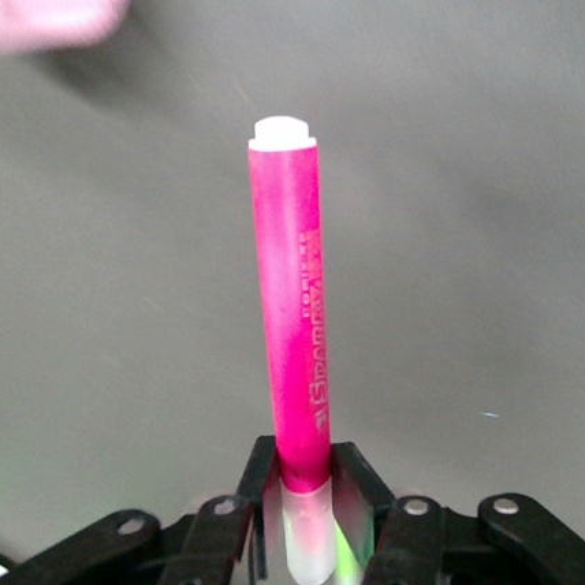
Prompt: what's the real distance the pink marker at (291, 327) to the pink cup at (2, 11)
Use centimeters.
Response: 23.8cm

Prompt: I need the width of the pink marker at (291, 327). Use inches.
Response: 0.6in

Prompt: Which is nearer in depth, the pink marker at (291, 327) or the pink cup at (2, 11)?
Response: The pink marker

